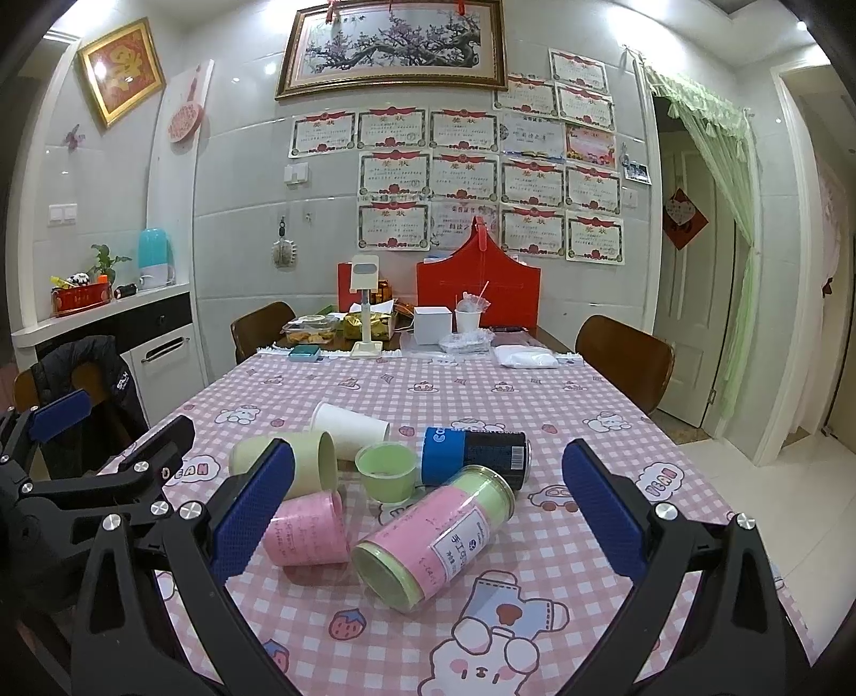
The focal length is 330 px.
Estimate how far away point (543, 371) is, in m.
0.663
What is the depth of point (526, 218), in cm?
111.5
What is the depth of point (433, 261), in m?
1.014
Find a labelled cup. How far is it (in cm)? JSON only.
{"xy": [384, 464], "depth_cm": 31.7}
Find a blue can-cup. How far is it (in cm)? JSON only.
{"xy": [444, 443], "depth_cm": 31.6}
